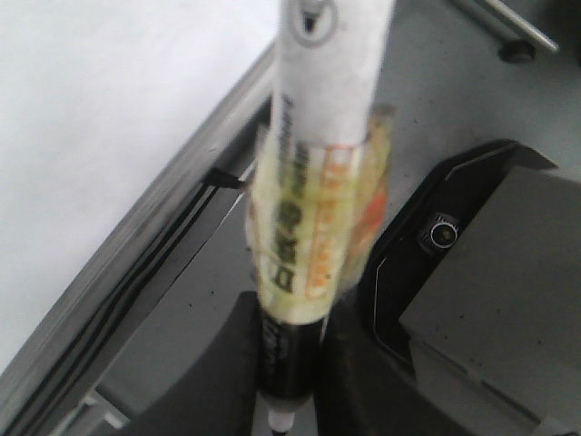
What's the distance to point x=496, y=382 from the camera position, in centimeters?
It's about 56.6 centimeters away.

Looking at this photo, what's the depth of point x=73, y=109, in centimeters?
Its depth is about 18.2 centimeters.

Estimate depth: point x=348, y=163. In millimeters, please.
69 millimeters from the camera.

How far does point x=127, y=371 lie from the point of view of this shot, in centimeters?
106.7 centimeters.

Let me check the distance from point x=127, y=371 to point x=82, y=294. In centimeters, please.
It's about 95.8 centimeters.

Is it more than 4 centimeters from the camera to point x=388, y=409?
Yep

